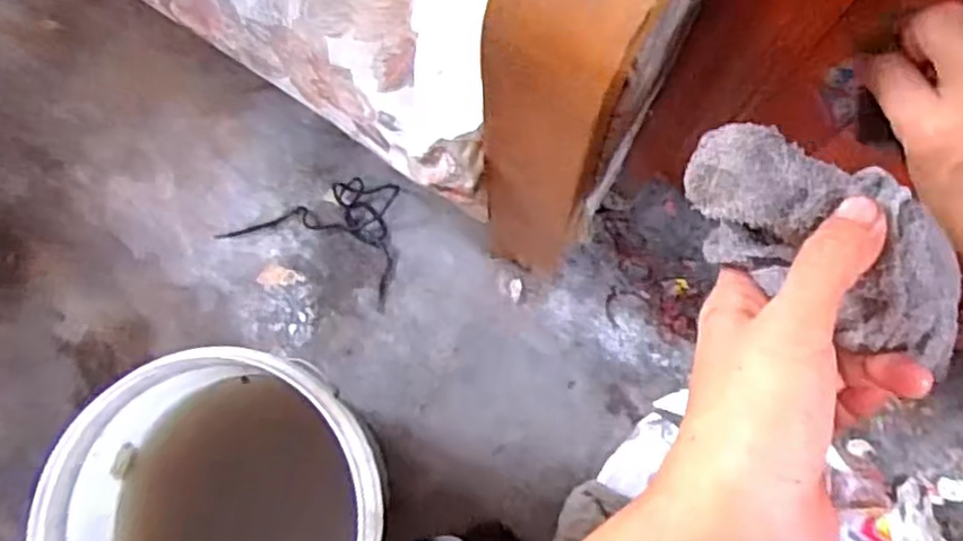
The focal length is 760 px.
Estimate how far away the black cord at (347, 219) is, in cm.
88.7
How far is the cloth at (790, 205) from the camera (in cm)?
29.6
